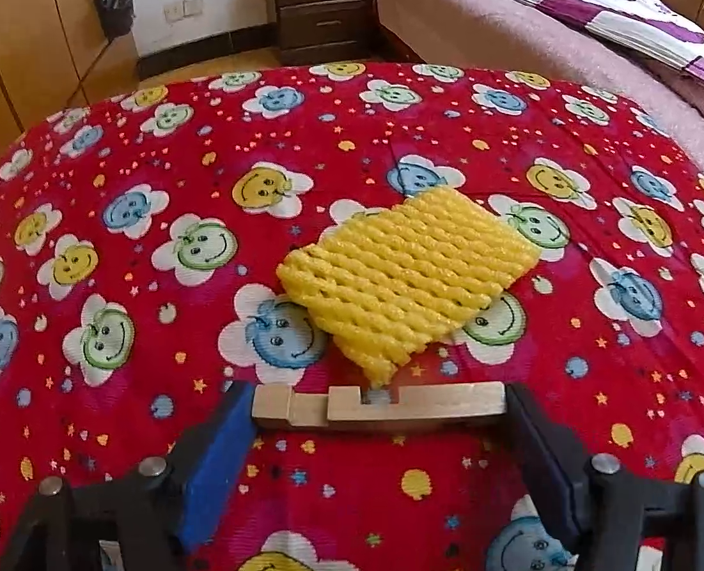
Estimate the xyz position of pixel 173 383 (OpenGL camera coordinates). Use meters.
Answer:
(-0.062, -0.033, -0.123)

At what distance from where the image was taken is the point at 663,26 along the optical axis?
84.4 centimetres

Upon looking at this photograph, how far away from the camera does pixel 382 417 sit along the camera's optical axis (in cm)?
10.7

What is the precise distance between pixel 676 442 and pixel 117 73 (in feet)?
5.537

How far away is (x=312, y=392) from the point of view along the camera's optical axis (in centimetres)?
12.2

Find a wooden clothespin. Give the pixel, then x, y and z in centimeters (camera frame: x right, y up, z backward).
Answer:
(379, 407), at (0.8, -3.5, -11.0)

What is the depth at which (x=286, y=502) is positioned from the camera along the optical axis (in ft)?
0.332

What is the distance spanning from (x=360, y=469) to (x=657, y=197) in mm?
214

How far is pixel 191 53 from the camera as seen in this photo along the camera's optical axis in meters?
1.514

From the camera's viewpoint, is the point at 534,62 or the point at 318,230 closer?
the point at 318,230

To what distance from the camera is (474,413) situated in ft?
0.347

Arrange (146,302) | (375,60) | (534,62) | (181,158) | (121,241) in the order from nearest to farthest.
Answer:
1. (146,302)
2. (121,241)
3. (181,158)
4. (534,62)
5. (375,60)

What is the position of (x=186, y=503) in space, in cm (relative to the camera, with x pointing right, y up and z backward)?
(-3.4, -4.4, -6.6)

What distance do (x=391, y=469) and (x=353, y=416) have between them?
0.020m

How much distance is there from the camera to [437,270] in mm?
131

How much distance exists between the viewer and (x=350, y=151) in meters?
0.192

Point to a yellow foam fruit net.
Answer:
(408, 276)

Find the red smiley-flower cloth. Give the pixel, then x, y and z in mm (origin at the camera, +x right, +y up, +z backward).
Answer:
[133, 181], at (-121, 57, -187)

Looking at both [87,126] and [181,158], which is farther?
[87,126]

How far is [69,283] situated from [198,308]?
75 millimetres
